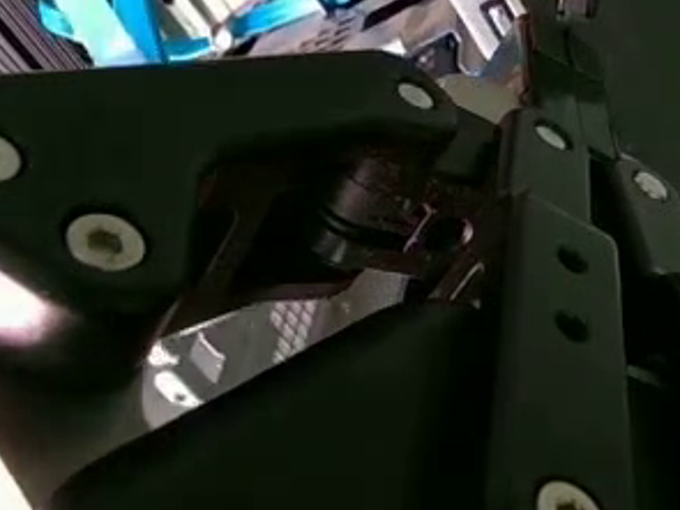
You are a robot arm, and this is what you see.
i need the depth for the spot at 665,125 7.1 inches
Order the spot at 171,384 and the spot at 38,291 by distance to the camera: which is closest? the spot at 38,291
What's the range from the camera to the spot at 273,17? 11.1 inches
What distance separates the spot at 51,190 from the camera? 3.1 inches
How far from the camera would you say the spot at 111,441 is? 3.1 inches
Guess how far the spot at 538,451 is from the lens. 2.7 inches
